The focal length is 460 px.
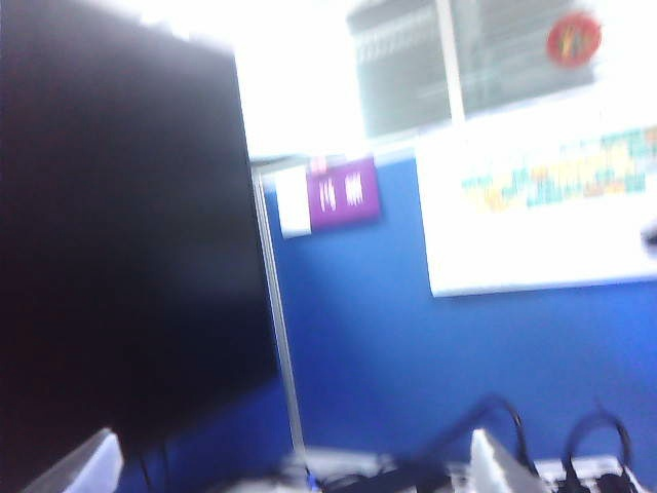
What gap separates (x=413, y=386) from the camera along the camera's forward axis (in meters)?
0.67

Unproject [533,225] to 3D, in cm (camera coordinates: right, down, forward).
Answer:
(23.4, -2.7, 55.9)

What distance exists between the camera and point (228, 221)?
0.47 metres

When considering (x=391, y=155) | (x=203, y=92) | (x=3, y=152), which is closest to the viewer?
(x=3, y=152)

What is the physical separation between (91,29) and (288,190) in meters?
0.39

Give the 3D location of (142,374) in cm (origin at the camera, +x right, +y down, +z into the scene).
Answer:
(-15.6, 10.1, 37.5)

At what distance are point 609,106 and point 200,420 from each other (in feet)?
1.73

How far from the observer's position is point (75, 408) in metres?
0.33

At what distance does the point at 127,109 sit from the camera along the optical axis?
38.2 centimetres

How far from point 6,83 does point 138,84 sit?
0.11 m

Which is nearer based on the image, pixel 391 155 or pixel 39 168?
pixel 39 168

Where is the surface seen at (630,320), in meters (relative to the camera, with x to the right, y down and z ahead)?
(0.328, 0.082, 0.524)

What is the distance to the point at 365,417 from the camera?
0.71 metres

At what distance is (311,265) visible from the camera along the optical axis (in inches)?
28.60

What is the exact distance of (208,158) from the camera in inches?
18.04

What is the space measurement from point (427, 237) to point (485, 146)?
0.14 meters

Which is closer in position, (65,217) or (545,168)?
(65,217)

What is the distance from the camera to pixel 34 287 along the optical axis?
1.006 ft

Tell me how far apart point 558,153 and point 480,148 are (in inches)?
3.45

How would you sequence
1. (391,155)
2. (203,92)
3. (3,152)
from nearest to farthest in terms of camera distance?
(3,152)
(203,92)
(391,155)

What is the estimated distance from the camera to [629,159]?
19.81 inches

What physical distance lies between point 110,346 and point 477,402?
0.47 metres

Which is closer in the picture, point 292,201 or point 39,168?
point 39,168
